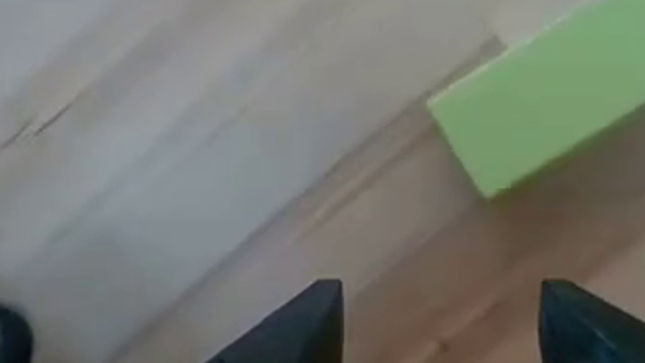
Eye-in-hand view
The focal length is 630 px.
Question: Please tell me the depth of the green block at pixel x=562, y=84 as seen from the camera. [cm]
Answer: Estimated at 14.8 cm.

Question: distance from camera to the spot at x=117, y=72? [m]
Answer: Its depth is about 0.190 m.

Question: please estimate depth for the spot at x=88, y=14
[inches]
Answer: Somewhere near 7.5 in.

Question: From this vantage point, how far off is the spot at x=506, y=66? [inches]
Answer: 5.9 in.

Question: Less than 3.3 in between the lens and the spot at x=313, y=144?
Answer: no

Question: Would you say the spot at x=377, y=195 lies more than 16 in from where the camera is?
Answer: no

